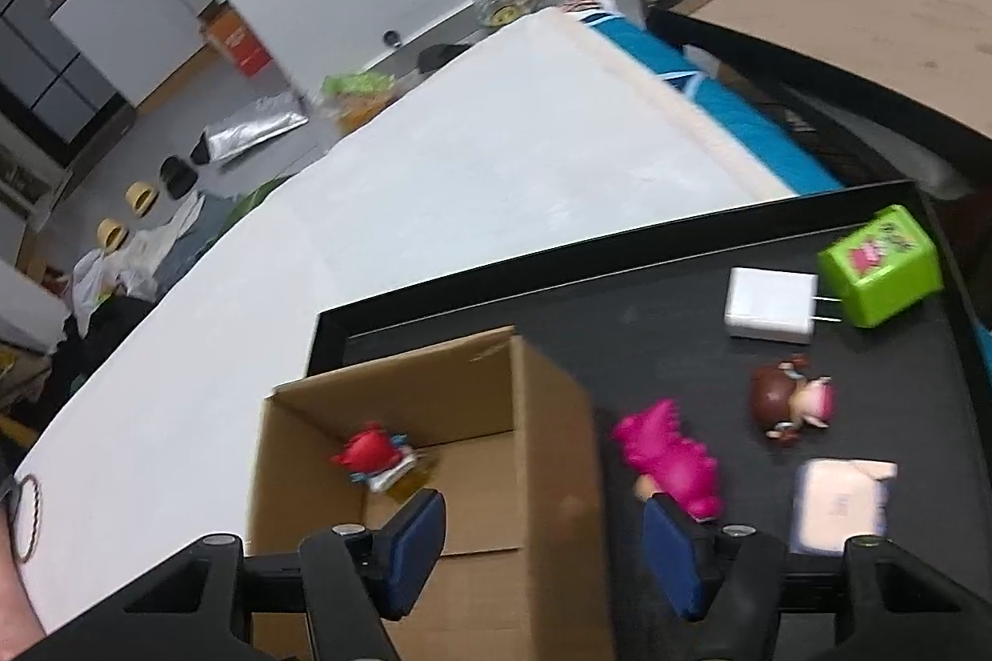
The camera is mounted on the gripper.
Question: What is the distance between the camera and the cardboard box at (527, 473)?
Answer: 22.8 cm

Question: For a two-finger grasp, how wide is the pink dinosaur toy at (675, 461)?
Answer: 3.2 cm

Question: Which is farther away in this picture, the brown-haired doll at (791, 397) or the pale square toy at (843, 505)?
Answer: the brown-haired doll

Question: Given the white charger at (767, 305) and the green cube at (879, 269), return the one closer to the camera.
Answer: the green cube

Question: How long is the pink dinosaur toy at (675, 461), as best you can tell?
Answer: 6.7 cm

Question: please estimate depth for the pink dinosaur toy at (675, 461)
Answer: 28.2 cm

